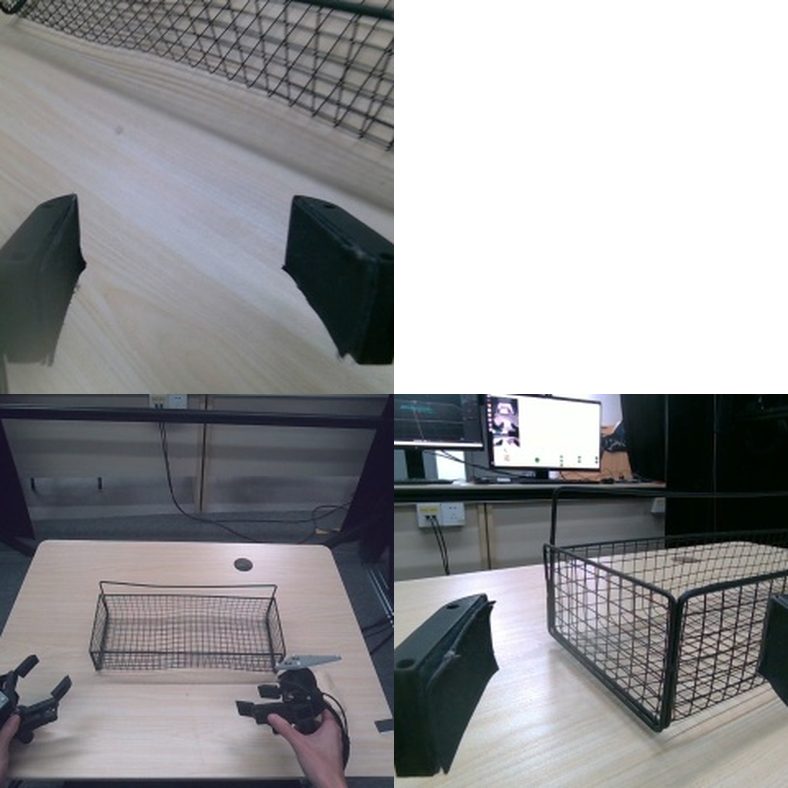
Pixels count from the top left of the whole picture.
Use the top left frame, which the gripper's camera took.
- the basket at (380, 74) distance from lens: 19 cm
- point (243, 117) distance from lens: 20 cm
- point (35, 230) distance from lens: 8 cm
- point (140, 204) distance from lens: 19 cm
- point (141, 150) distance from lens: 21 cm
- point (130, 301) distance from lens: 17 cm
